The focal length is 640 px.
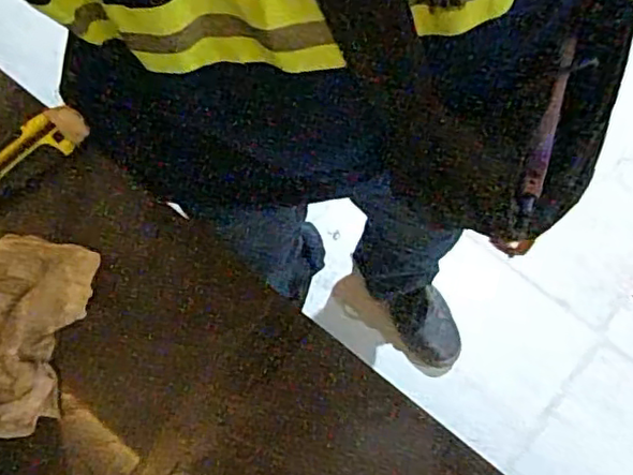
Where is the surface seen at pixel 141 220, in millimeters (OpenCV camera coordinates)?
(-147, -14, 529)

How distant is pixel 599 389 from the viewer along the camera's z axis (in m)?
1.29

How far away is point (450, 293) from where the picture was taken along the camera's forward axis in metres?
1.57

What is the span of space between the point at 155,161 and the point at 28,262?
5.17 inches

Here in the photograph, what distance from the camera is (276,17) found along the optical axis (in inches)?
10.60

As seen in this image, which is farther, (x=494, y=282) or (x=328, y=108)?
(x=494, y=282)

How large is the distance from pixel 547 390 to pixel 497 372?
0.12m

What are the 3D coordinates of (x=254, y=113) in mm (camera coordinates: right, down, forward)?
(-50, -99, 520)

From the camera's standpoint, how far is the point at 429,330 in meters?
1.25

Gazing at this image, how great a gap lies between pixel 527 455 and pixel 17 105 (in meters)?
1.15

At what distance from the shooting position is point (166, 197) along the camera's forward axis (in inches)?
20.90

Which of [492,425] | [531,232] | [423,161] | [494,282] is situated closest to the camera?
[531,232]

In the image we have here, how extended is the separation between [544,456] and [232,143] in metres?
1.06

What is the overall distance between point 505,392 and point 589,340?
0.656 ft

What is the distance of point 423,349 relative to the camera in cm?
124.7

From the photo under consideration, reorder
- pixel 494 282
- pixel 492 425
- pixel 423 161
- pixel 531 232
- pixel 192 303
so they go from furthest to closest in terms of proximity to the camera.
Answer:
pixel 494 282 → pixel 492 425 → pixel 192 303 → pixel 423 161 → pixel 531 232

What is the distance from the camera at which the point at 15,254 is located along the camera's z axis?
49.9cm

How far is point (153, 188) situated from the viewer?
1.749 feet

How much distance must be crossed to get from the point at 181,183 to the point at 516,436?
105.6 centimetres

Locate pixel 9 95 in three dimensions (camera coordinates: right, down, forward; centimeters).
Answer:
(-27.7, -12.7, 56.9)

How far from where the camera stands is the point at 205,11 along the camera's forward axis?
0.27 meters

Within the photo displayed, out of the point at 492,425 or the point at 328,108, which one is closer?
the point at 328,108

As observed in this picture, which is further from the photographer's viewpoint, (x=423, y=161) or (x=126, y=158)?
(x=126, y=158)
